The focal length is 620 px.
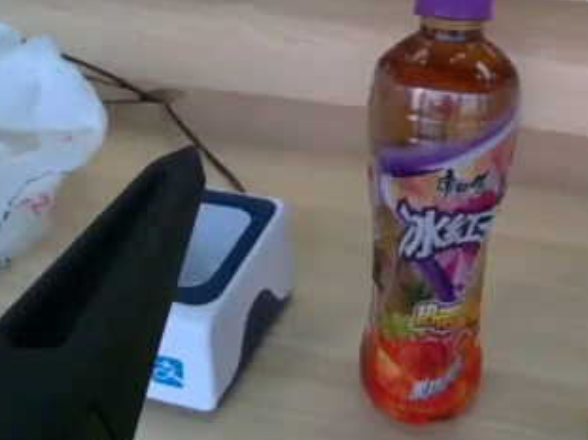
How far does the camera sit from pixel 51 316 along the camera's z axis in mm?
90

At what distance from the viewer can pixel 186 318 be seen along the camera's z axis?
0.310 meters

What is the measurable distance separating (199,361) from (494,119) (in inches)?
7.17

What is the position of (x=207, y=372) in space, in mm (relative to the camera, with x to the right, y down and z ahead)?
(-39, 72, 310)

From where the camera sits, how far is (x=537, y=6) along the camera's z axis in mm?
534

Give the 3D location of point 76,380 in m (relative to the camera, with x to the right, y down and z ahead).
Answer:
(-0.025, 0.019, 0.079)

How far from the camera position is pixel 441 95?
0.660 ft

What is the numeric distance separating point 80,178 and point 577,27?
0.465m

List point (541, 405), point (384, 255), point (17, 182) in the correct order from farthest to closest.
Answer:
point (17, 182), point (541, 405), point (384, 255)

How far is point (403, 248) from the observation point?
0.248 metres

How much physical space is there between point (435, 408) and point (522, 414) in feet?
0.212

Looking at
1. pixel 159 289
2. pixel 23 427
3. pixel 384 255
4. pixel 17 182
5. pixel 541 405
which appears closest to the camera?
pixel 23 427

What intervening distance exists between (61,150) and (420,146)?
311 mm

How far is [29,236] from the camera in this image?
459 millimetres

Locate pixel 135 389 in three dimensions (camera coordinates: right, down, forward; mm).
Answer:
(-22, 24, 96)

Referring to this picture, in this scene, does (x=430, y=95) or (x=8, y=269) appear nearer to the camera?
(x=430, y=95)

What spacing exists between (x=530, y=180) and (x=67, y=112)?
14.71 inches

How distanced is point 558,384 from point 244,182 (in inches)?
12.35

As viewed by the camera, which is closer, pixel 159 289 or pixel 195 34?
pixel 159 289

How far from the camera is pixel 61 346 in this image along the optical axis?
0.272 ft

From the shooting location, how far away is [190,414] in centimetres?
34.0

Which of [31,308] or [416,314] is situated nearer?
[31,308]

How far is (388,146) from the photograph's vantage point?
222 mm
